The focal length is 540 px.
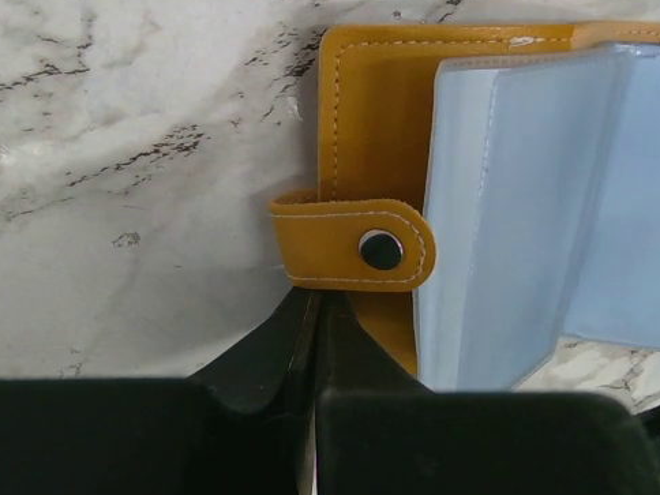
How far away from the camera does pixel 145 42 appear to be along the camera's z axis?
10.8 cm

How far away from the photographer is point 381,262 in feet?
0.385

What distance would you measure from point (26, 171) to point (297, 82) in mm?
62

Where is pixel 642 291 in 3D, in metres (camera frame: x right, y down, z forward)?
(0.097, 0.014, 0.163)

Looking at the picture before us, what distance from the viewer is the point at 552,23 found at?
0.427 ft

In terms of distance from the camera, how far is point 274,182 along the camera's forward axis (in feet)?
0.433

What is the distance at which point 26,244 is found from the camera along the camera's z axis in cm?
12.3

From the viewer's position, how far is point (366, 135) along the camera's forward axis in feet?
0.404

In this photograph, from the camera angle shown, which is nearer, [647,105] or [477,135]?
[477,135]

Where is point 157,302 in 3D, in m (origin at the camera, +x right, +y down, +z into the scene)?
(-0.045, 0.014, 0.141)

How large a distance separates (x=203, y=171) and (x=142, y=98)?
21mm

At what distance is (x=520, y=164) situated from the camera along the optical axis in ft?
0.391

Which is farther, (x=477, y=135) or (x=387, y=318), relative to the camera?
(x=387, y=318)

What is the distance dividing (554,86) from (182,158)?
86mm

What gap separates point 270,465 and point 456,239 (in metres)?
0.076

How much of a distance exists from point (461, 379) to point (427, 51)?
8.0cm

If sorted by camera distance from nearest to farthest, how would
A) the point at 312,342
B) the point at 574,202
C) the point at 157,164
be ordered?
the point at 312,342
the point at 157,164
the point at 574,202

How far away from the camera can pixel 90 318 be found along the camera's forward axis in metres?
0.138

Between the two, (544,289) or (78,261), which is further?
(544,289)

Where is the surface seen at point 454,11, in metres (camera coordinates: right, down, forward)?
(0.029, -0.055, 0.122)

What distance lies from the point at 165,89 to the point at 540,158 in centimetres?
8.6

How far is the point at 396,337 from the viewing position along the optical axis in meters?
0.135

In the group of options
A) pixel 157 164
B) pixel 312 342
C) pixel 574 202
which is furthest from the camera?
pixel 574 202
